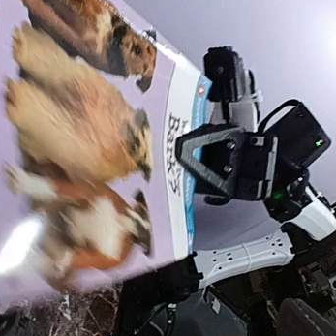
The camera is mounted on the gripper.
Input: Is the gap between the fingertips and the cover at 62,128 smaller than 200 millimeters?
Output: Yes
